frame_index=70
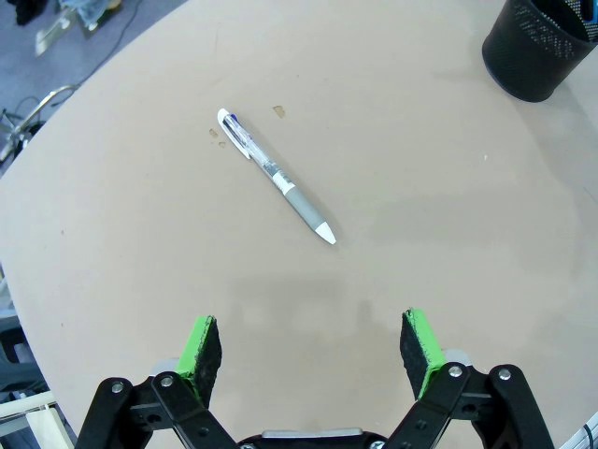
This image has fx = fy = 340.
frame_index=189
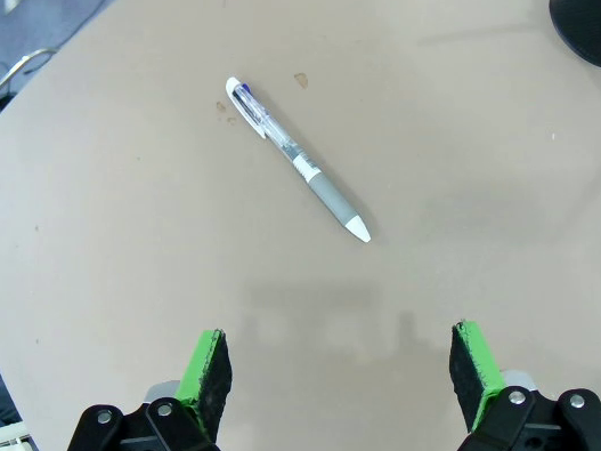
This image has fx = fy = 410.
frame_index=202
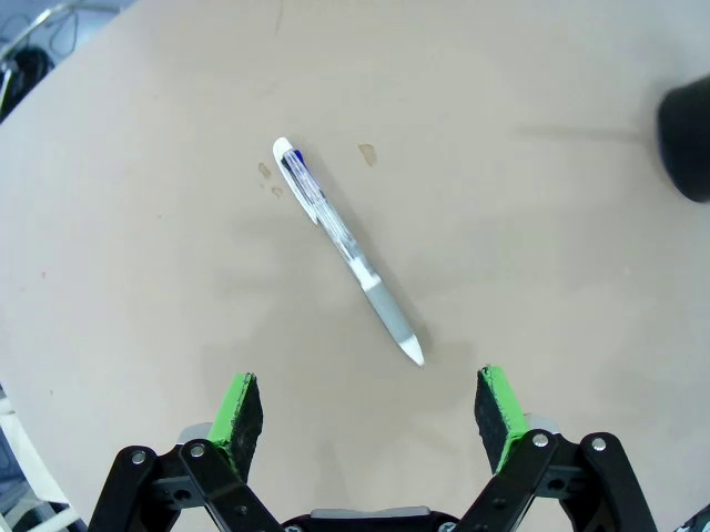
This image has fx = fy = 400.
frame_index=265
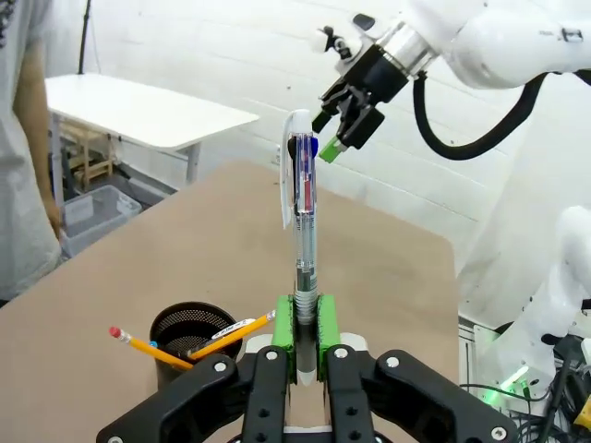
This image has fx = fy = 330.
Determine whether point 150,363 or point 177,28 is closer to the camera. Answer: Point 150,363 is nearer the lens.
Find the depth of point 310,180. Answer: Close to 118 millimeters.
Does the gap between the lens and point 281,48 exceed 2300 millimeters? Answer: no
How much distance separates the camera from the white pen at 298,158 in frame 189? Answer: I'd say 247 millimeters.
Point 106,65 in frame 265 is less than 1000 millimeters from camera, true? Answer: no
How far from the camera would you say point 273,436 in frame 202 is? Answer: Depth: 222 millimeters.
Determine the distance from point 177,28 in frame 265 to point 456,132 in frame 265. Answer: Best guess: 1684 millimeters.
